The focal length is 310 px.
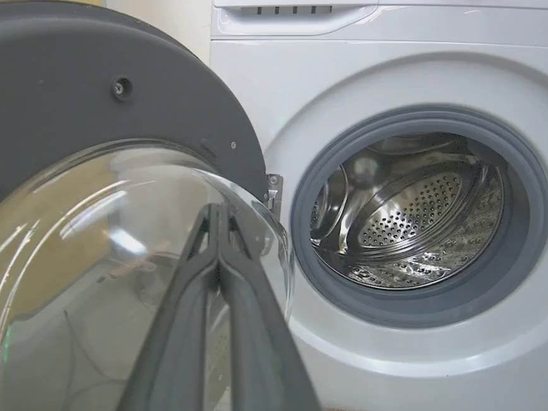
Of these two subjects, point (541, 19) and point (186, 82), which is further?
point (541, 19)

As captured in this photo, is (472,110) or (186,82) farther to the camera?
(472,110)

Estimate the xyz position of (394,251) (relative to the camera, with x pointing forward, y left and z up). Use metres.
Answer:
(0.834, -0.299, -0.115)

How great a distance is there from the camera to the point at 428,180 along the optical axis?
30.91 inches

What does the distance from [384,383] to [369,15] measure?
552 millimetres

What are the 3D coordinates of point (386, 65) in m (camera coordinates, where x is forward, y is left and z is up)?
(0.391, -0.135, 0.171)

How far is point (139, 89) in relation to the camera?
0.198 m

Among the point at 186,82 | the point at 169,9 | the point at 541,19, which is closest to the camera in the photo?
the point at 186,82

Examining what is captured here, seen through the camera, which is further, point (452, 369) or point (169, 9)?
point (169, 9)

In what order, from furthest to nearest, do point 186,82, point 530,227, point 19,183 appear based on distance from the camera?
point 530,227 > point 186,82 > point 19,183

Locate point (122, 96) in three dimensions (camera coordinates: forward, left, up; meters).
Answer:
(0.191, 0.101, 0.074)

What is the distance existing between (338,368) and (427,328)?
156 mm

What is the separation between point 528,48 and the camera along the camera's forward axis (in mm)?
368

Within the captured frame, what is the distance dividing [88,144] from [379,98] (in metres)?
0.355

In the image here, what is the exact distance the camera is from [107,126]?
0.606ft

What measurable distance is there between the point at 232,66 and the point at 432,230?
626 mm

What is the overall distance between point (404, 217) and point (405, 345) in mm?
364

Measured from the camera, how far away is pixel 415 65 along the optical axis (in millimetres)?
392

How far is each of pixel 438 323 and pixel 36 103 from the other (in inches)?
22.73

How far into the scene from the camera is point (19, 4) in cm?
13.9

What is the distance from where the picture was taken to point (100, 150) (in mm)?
188

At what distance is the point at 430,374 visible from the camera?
529 mm

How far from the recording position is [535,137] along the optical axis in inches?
16.13
